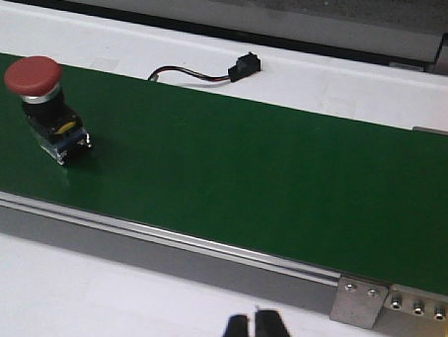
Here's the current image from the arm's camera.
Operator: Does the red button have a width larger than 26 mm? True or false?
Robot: True
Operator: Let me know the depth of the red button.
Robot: 337 mm
